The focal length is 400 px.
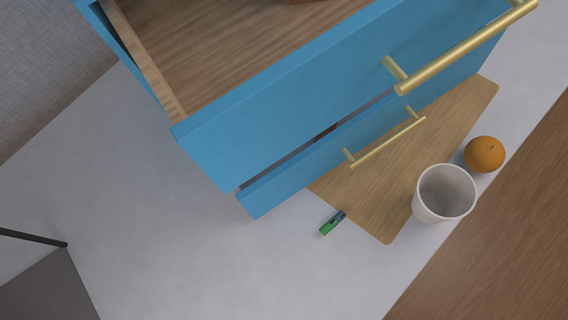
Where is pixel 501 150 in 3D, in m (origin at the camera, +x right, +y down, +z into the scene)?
(0.337, -0.014, 0.616)

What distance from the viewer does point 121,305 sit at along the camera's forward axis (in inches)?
25.36

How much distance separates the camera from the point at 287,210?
2.198 feet

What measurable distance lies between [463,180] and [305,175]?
230 millimetres

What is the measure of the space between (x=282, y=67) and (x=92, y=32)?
66.0cm

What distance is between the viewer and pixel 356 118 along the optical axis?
0.56 meters

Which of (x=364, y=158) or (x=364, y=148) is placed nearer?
(x=364, y=158)

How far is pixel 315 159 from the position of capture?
22.77 inches

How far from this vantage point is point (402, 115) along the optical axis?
25.89 inches

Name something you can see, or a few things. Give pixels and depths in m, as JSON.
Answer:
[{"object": "battery", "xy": [332, 223], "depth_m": 0.640}, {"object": "cup", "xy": [444, 193], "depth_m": 0.638}]

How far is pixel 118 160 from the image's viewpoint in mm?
731

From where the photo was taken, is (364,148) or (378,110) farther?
(364,148)

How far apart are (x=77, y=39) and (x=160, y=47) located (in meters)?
0.42

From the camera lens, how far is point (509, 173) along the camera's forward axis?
1376 mm

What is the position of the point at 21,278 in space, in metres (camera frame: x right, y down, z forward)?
(-0.441, 0.198, 0.669)

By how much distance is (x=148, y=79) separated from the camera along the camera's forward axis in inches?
11.82

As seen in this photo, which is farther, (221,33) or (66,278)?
(66,278)

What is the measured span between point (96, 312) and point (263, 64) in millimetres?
497
